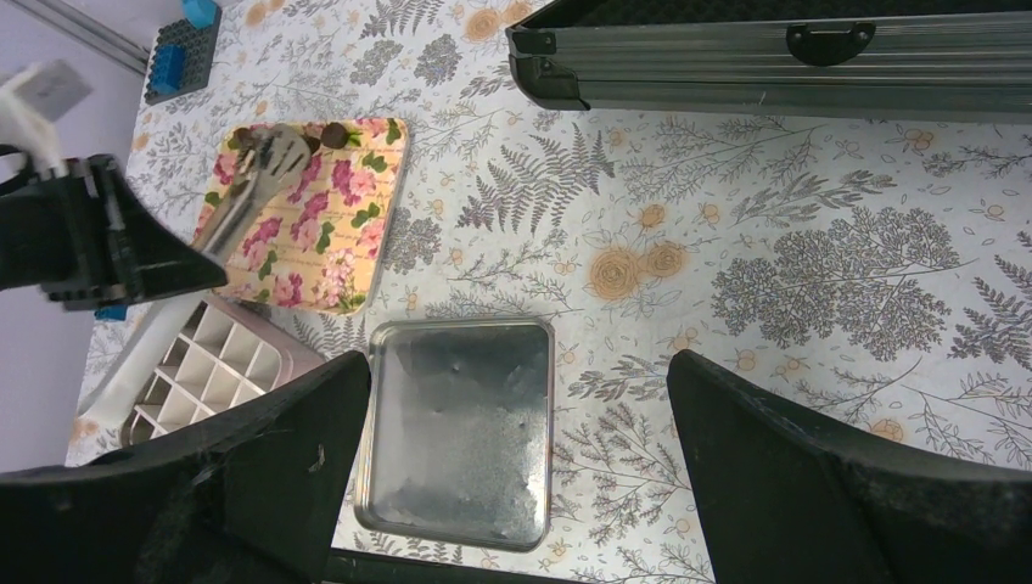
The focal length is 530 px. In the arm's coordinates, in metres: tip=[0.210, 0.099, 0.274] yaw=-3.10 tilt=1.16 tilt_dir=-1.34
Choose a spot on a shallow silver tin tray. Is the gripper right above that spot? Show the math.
Shallow silver tin tray: pixel (456, 426)
Spot straight below the gripper: (672, 404)
Gap right in the picture ≈ -0.184 m
Gap up in the picture ≈ -0.013 m
Picture right, in the arm's axes = (cos(yaw), sin(yaw)) = (cos(-3.10), sin(-3.10)) = (-0.999, -0.042)
Picture up, in the arm's axes = (-sin(yaw), cos(yaw)) = (0.042, -0.999)
Move = gap right × picture right + gap up × picture up = -0.184 × (-0.999, -0.042) + (-0.013) × (0.042, -0.999) = (0.183, 0.021) m
Target = tip + move = (0.210, 0.099) + (0.183, 0.021) = (0.393, 0.120) m
Distance to move = √(0.183² + 0.021²) = 0.184 m
Lined up (within 0.02 m)? 0.184 ≥ 0.02, so no
